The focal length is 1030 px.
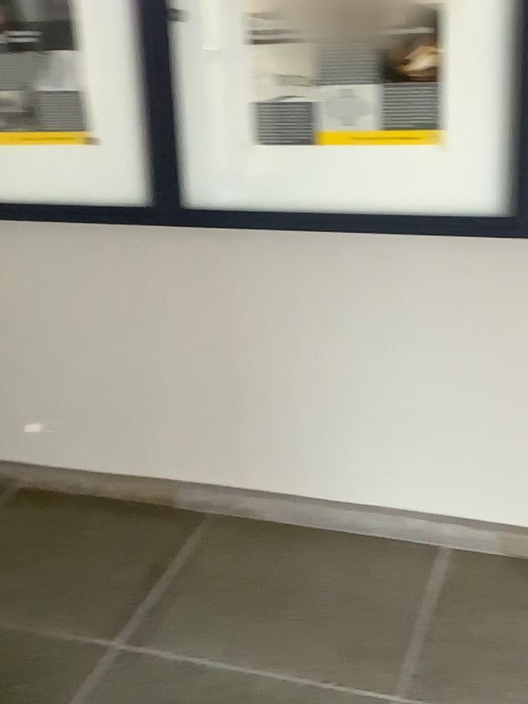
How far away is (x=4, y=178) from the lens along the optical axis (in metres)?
3.05

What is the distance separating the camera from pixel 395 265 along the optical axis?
2723 millimetres

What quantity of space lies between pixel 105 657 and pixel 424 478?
3.24 ft

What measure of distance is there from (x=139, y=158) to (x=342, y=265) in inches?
25.0

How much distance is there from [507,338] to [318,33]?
3.01 feet

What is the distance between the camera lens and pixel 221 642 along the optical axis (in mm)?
2507

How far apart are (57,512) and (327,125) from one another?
141cm

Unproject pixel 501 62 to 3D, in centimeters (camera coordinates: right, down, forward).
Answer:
(57, -69, 244)

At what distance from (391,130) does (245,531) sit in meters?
1.20

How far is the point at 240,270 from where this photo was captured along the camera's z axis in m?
2.88

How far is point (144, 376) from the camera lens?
3082 millimetres

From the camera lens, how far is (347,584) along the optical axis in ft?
8.93

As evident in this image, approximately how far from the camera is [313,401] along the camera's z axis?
2.93 metres

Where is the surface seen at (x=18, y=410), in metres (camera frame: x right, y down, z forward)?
(-0.78, 0.18, 3.28)

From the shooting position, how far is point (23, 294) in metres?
3.14

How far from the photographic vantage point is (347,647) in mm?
2477

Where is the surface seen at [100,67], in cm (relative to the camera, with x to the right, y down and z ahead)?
(-45, -78, 279)
